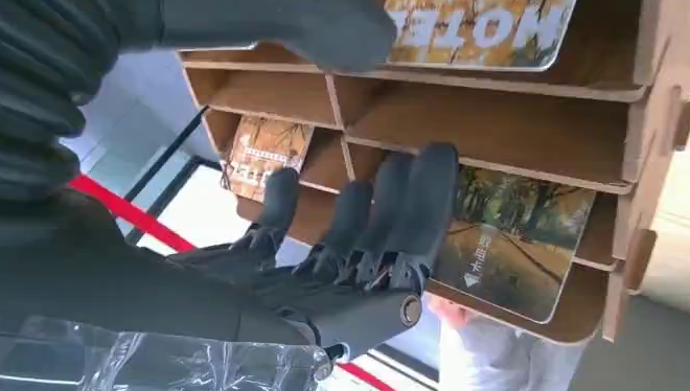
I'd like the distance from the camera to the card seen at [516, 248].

~150mm.

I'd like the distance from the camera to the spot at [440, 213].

~151mm.

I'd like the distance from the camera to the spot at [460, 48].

~126mm.

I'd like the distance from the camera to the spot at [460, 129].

~162mm.

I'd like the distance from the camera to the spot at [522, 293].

~146mm.

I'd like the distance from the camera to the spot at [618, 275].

~139mm.

